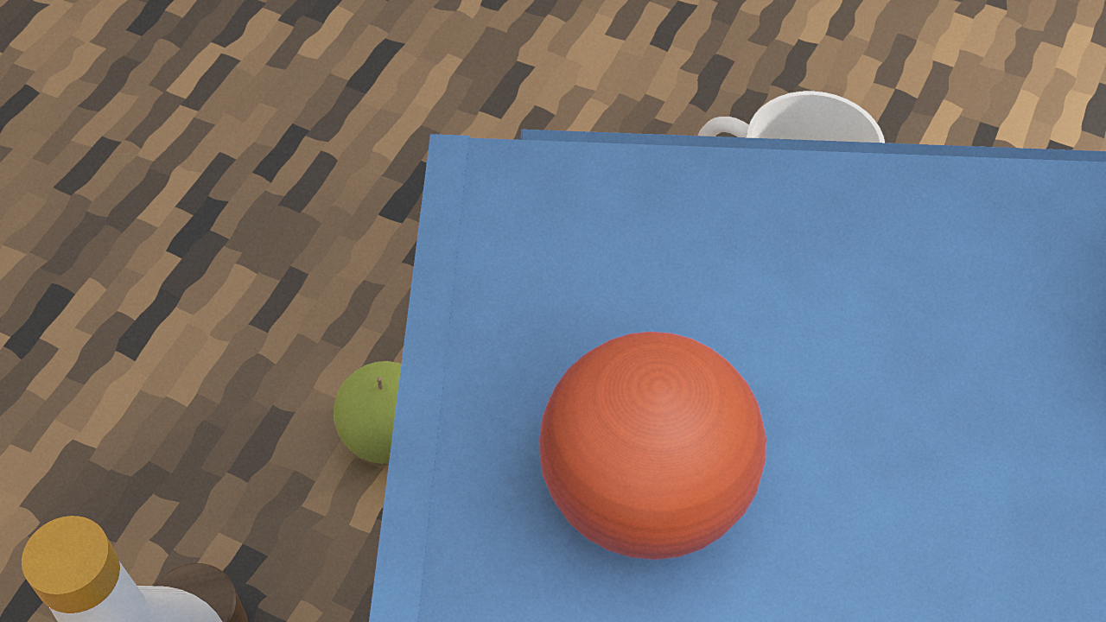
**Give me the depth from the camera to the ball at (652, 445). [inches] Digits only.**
13.0

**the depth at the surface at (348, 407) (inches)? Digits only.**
32.6

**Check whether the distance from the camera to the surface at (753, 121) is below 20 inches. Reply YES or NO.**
NO

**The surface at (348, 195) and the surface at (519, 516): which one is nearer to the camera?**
surface at (519, 516)

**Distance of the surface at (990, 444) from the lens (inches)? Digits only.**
15.4

